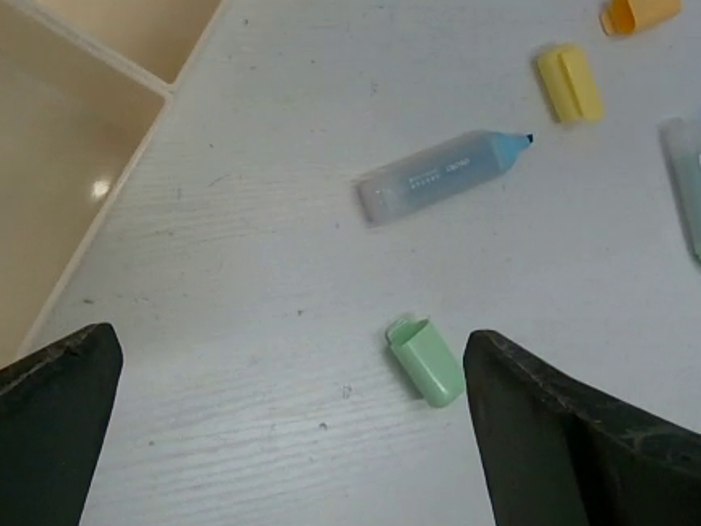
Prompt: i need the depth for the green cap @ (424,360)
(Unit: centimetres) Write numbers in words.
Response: thirty-one centimetres

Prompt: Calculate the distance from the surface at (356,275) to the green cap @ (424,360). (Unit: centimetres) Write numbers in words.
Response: five centimetres

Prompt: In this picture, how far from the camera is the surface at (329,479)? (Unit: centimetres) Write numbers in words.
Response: thirty centimetres

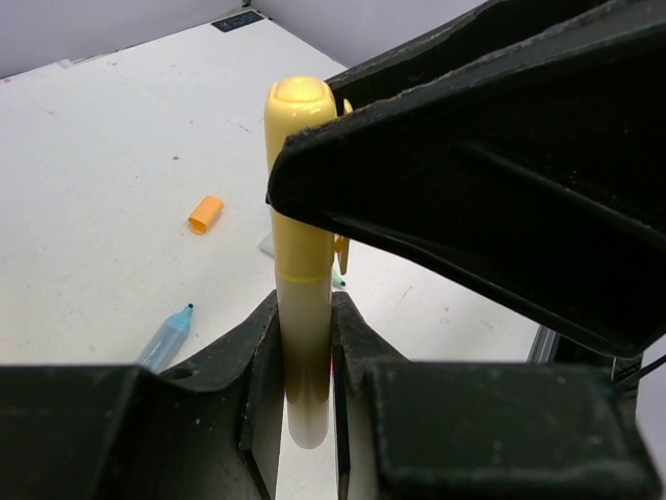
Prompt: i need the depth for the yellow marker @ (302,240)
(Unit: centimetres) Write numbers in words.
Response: nine centimetres

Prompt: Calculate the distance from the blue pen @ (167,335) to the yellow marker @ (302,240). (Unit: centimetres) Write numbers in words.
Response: thirty-two centimetres

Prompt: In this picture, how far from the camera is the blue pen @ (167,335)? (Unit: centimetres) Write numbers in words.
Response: thirty-seven centimetres

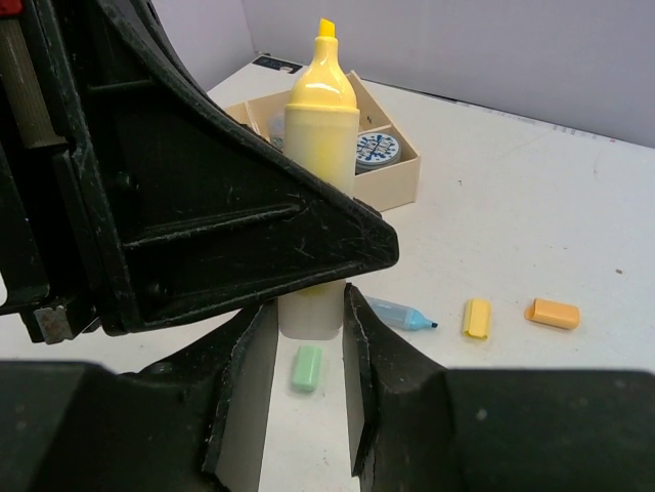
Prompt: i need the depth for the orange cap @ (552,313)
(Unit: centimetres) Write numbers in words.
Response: thirty-eight centimetres

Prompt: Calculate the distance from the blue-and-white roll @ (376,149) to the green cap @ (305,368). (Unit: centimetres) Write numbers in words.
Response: twenty-six centimetres

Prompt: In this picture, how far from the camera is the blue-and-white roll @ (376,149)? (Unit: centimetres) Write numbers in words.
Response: forty-seven centimetres

